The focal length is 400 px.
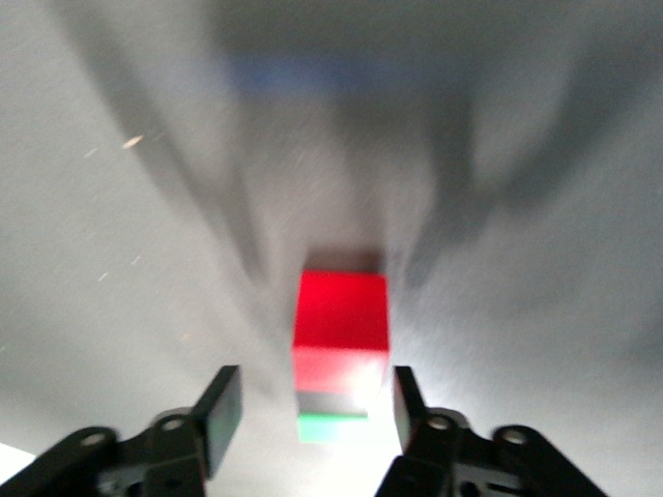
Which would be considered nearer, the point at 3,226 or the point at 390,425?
the point at 3,226

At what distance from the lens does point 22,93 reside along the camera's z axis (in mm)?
104

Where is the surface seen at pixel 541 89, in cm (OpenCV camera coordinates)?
(5.3, -4.1, 10.1)

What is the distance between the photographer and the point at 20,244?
0.148 meters

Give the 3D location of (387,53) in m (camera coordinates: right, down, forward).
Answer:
(0.013, -0.047, 0.095)

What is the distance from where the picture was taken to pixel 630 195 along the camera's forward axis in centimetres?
12.5

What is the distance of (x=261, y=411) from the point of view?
0.865 feet

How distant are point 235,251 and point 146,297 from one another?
0.176 feet

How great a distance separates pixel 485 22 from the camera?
0.090m

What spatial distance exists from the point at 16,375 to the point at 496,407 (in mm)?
290

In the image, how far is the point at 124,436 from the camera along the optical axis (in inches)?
11.83

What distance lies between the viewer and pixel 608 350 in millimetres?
199

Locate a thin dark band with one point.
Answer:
(332, 403)

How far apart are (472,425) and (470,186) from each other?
21.4cm

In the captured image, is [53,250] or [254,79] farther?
[53,250]

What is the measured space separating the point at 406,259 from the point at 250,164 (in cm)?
6.7

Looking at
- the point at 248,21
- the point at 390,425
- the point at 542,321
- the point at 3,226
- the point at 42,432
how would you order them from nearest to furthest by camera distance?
the point at 248,21, the point at 3,226, the point at 542,321, the point at 390,425, the point at 42,432

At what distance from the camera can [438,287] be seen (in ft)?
0.532
